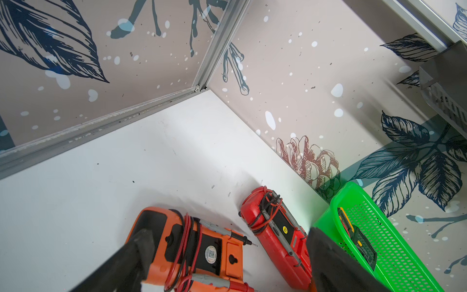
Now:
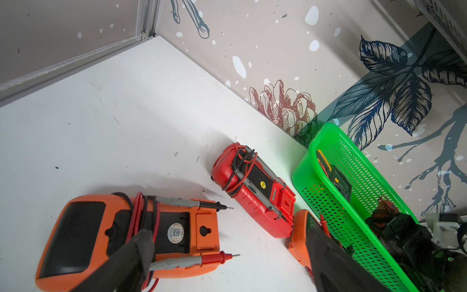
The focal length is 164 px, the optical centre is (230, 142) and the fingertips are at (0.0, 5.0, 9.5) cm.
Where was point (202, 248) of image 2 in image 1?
[230, 275]
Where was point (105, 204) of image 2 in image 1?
[167, 216]
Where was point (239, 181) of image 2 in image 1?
[265, 221]
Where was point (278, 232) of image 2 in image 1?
[296, 282]
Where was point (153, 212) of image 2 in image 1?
[196, 232]
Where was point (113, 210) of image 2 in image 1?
[171, 223]
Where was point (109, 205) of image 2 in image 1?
[169, 218]
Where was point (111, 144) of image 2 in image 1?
[168, 170]
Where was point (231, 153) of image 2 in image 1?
[259, 195]
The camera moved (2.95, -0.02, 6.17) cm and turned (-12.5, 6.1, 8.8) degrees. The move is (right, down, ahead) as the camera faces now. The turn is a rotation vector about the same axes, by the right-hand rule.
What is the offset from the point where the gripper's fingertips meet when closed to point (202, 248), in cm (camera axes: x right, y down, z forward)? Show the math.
In image 1: (230, 275)
Lens distortion: small, but non-square pixels can throw off triangulation
Estimated depth: about 19.8 cm
Right of the camera: about -3.4 cm
Down from the camera: about 12.0 cm
Offset = (right, down, depth) - fingertips = (-3.4, 12.0, 19.8) - (0.0, 5.0, 9.5) = (-3.4, 7.0, 10.3) cm
Would the fingertips close on that exact spot? no
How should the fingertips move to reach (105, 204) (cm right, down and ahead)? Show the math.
In image 1: (167, 216)
Lens distortion: small
Without the rotation = (167, 216) rotated by (12.5, -6.1, -8.8) degrees = (161, 188)
Disparity in x = 161 - 105 = 56 px
Pixels from centre = 161 - 230 = -69 px
Depth = (focal length * move right - pixels from centre * move ahead) / disparity = (164 * 2.95 - (-69) * 6.17) / 56 = (483.8 - (-425.73)) / 56 = 909.53 / 56 = 16.2 cm
Right of the camera: about -12.4 cm
Down from the camera: about 5.7 cm
Offset = (right, down, depth) - fingertips = (-12.4, 5.7, 16.2) - (0.0, 5.0, 9.5) = (-12.4, 0.7, 6.7) cm
Would the fingertips close on that exact spot? no
